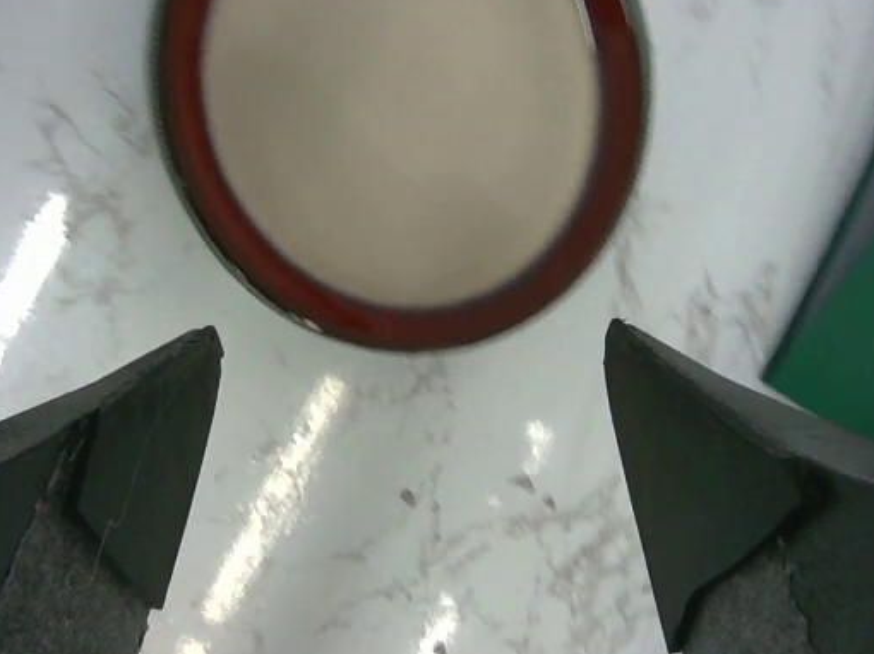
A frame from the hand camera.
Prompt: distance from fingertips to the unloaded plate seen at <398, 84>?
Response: Close to 137 mm.

